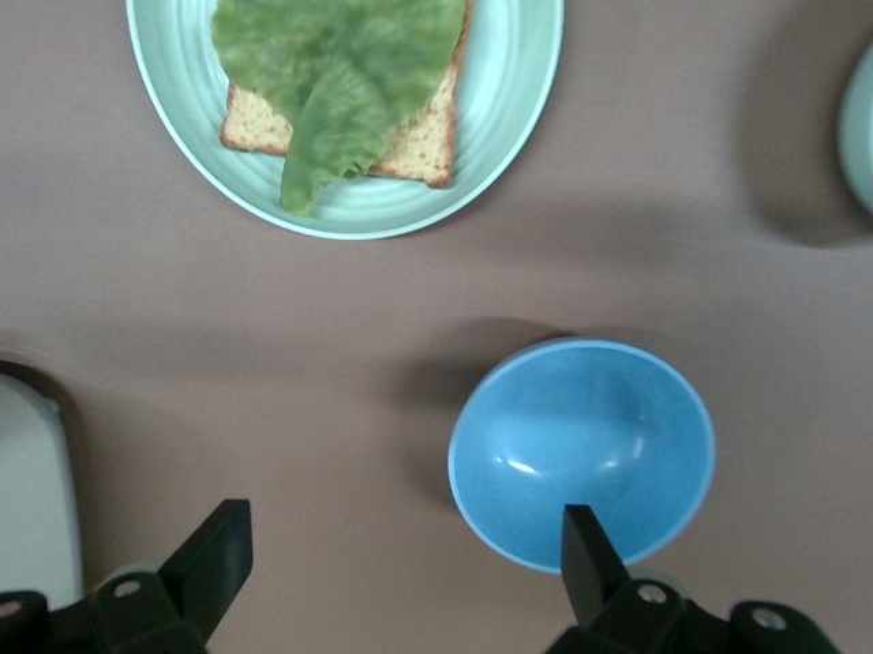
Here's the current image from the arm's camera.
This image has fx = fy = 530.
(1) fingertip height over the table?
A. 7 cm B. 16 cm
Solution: B
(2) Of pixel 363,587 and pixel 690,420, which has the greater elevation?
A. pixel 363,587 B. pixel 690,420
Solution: B
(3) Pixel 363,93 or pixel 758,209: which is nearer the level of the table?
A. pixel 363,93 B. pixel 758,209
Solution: B
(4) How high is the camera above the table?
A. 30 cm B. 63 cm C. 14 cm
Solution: A
